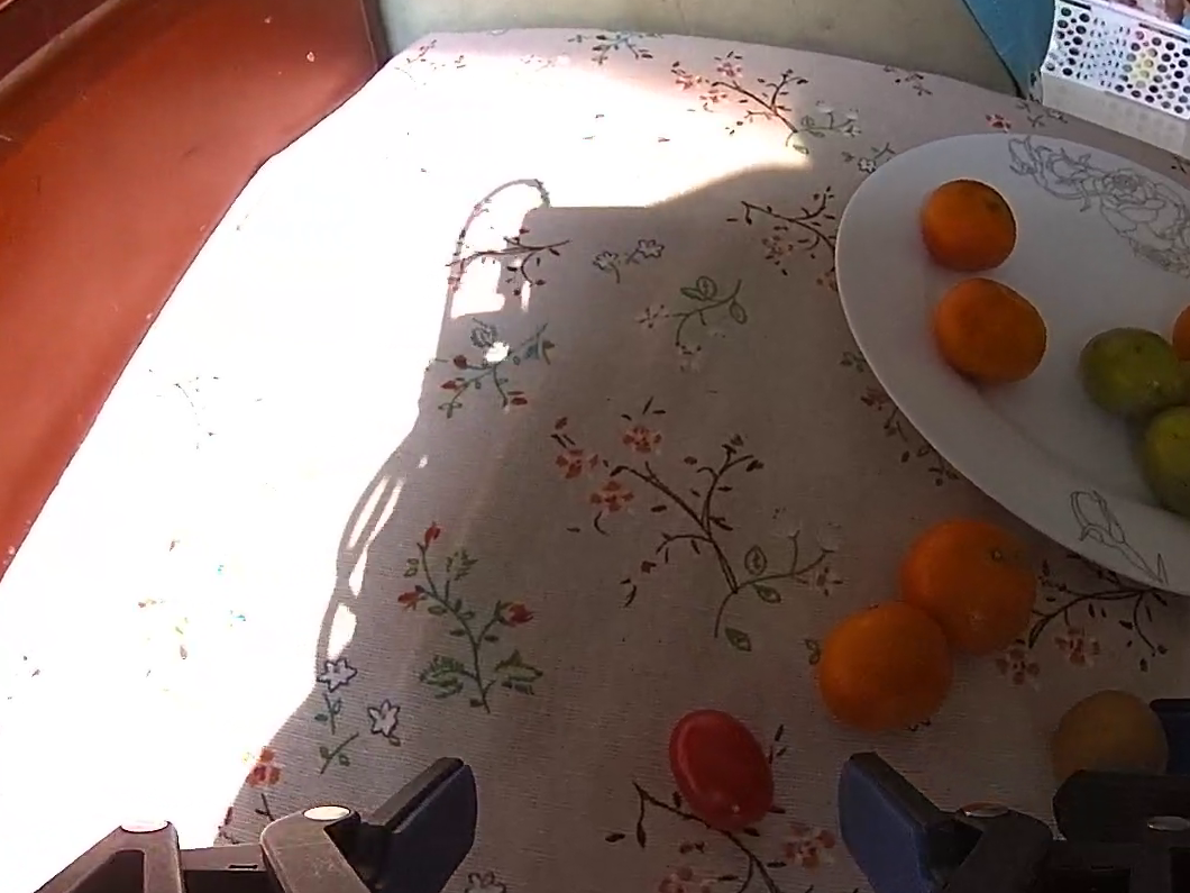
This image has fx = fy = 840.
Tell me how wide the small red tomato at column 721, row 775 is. about 1.9 cm
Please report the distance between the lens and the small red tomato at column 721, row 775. about 16.8 cm
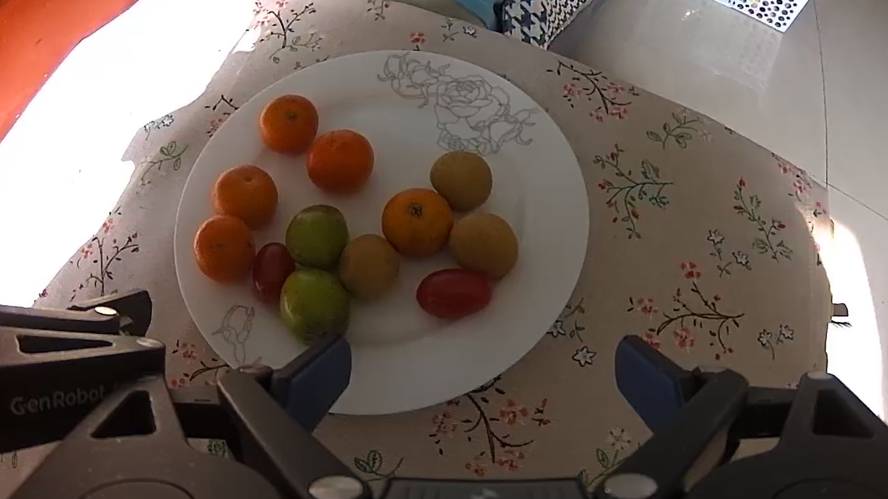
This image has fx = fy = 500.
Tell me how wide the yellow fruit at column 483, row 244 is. about 2.9 cm
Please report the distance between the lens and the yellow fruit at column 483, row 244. about 20.8 cm
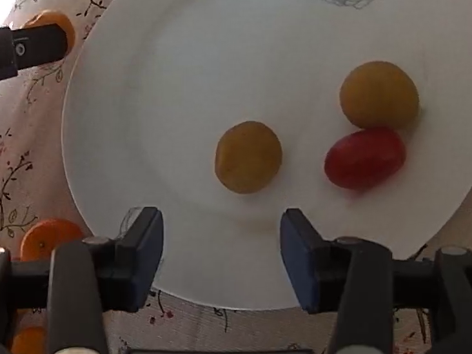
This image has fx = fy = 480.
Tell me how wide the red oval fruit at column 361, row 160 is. about 2.1 cm
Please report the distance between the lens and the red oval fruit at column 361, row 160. about 16.6 cm
